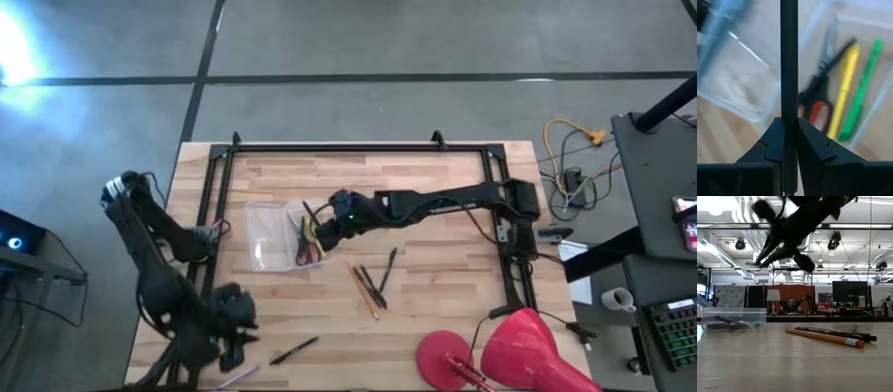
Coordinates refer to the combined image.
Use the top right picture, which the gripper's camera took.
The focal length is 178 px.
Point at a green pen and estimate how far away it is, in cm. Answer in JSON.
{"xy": [862, 90], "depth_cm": 22.0}
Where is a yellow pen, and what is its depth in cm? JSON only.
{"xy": [847, 81], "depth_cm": 22.8}
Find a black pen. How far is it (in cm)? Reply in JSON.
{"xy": [827, 67], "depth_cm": 24.8}
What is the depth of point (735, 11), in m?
0.399
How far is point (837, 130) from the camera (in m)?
0.229
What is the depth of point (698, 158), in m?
0.385
